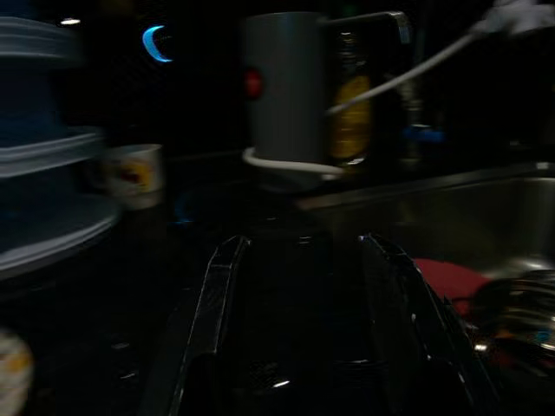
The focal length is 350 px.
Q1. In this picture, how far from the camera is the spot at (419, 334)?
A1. 7 cm

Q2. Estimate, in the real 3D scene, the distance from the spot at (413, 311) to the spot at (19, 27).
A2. 41 cm

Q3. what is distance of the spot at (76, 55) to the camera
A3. 39 cm

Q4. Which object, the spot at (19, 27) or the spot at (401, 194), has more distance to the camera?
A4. the spot at (401, 194)

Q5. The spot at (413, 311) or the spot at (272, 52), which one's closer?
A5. the spot at (413, 311)

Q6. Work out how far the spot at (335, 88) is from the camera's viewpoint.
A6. 59 cm

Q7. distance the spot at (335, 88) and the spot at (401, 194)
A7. 21 cm

